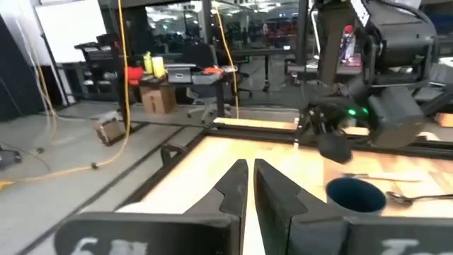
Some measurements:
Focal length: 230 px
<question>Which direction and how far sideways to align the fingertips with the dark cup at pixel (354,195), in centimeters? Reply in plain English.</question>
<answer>The horizontal offset in the image from the tool tip to the dark cup at pixel (354,195) is 20.1 centimeters to the right.</answer>
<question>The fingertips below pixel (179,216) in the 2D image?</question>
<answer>No.</answer>
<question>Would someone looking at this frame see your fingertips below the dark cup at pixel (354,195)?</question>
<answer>No.</answer>
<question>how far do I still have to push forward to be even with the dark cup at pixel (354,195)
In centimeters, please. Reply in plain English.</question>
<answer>To be level with the dark cup at pixel (354,195), the gripper must still advance 22.4 centimeters.</answer>
